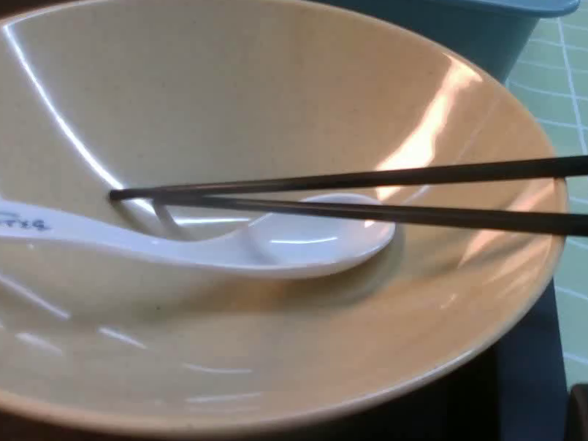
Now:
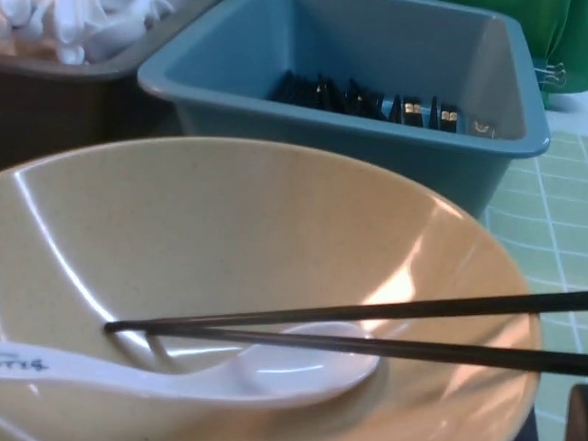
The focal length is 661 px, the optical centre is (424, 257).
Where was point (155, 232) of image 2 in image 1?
[157, 95]
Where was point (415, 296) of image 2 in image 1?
[432, 162]
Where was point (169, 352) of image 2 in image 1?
[178, 221]
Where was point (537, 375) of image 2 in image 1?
[562, 241]
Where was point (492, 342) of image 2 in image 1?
[515, 206]
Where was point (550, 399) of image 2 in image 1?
[568, 275]
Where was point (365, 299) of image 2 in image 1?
[379, 165]
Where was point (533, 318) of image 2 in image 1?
[558, 182]
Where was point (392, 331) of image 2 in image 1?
[409, 197]
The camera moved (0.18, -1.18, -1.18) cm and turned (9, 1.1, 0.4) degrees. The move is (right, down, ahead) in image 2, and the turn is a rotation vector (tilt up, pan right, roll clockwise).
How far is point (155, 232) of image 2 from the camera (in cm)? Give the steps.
In image 1: (157, 95)
Lens distortion: small
With the camera's turn undone = (157, 95) rotated by (-9, -1.1, -0.4) degrees = (148, 203)
Shift in y = 203 − 232 = -29 px
Pixels from centre = 203 − 257 = -54 px
Depth = (focal length × move down − pixels from centre × move ahead) / shift = (661 × (-1.18) − (-54) × (-1.18)) / (-29) = (-779.98 − 63.72) / (-29) = -843.7 / (-29) = 29.1 cm
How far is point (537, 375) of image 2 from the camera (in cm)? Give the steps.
In image 1: (562, 241)
Lens distortion: small
With the camera's turn undone = (562, 241) rotated by (-9, -1.1, -0.4) degrees = (550, 344)
Shift in y = 344 − 375 = -31 px
Pixels from centre = 344 − 257 = 87 px
Depth = (focal length × move down − pixels from centre × move ahead) / shift = (661 × (-1.18) − 87 × (-1.18)) / (-31) = (-779.98 − (-102.66)) / (-31) = -677.32 / (-31) = 21.8 cm
